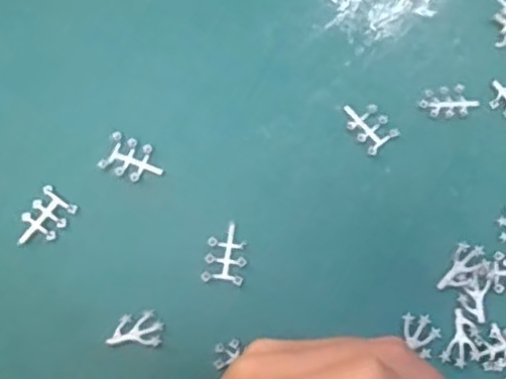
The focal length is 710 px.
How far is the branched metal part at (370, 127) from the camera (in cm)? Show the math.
Edge pixels: (343, 106), (380, 150)
Real size: about 2.9 cm
Size in the image = sqrt((380 - 343)^2 + (150 - 106)^2) = 57 px
Depth = focal length * real size / size in the image = 710 * 2.9 / 57 = 36.1 cm
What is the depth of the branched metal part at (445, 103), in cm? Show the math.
Edge pixels: (419, 108), (477, 99)
Real size: about 2.9 cm
Size in the image = sqrt((477 - 419)^2 + (108 - 99)^2) = 59 px
Depth = focal length * real size / size in the image = 710 * 2.9 / 59 = 34.9 cm
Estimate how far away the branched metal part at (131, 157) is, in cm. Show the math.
Edge pixels: (108, 149), (164, 174)
Real size: about 3.0 cm
Size in the image = sqrt((164 - 108)^2 + (174 - 149)^2) = 61 px
Depth = focal length * real size / size in the image = 710 * 3.0 / 61 = 34.9 cm
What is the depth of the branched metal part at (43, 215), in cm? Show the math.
Edge pixels: (58, 193), (17, 245)
Real size: about 3.1 cm
Size in the image = sqrt((58 - 17)^2 + (245 - 193)^2) = 66 px
Depth = focal length * real size / size in the image = 710 * 3.1 / 66 = 33.3 cm
